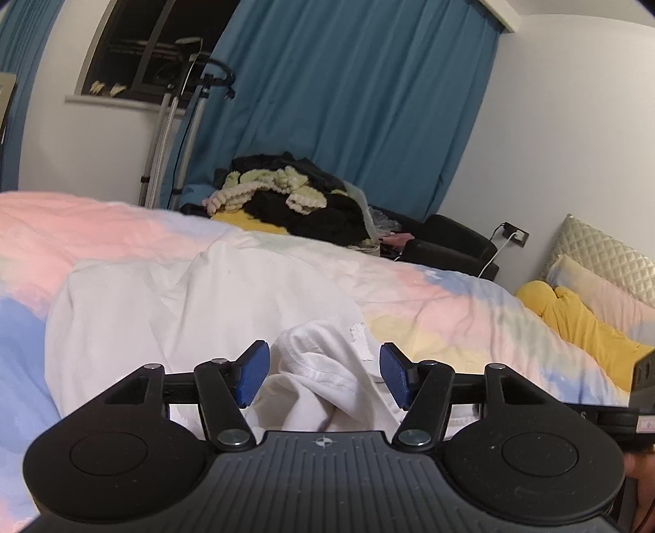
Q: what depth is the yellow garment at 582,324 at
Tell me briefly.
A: Measured from the camera, the yellow garment at 582,324 is 82.2 cm away.
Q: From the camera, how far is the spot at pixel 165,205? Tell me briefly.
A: The range from the camera to the spot at pixel 165,205 is 114.3 cm.
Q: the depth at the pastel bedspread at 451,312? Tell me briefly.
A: The pastel bedspread at 451,312 is at a depth of 61.5 cm.
